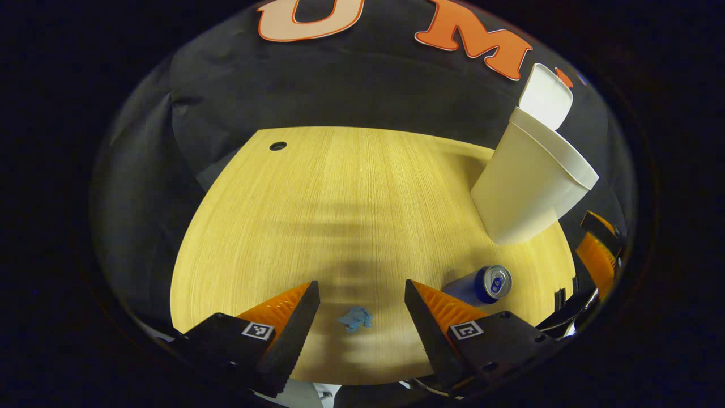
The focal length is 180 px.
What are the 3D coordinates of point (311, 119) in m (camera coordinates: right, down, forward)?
(-0.144, -0.286, 0.448)

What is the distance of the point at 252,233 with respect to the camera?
10.17 inches

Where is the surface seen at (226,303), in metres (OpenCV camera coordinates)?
(-0.207, 0.165, 0.180)

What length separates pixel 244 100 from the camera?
13.49 inches

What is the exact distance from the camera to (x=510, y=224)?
0.26 m

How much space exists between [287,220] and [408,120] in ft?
1.43

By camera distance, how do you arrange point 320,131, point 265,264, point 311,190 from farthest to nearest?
point 320,131 > point 311,190 > point 265,264

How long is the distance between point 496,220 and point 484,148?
16.12 inches

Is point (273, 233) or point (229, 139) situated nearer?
point (273, 233)

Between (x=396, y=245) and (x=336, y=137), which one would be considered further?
(x=336, y=137)

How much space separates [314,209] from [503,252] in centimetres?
38.3

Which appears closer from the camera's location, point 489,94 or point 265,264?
point 265,264

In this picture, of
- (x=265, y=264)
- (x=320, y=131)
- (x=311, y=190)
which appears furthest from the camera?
(x=320, y=131)

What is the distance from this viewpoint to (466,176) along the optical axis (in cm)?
40.2

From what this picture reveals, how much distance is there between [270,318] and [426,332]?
0.326ft

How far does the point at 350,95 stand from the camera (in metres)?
0.38

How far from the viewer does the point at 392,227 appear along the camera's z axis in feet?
0.96

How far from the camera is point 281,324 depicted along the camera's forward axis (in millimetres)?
80

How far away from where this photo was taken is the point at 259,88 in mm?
325

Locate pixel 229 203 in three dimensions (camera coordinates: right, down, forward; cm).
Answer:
(-25.9, -0.9, 28.6)

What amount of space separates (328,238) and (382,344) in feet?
0.64

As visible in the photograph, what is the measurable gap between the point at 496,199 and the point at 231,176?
0.57 meters

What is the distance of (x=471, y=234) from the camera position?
29.7 cm
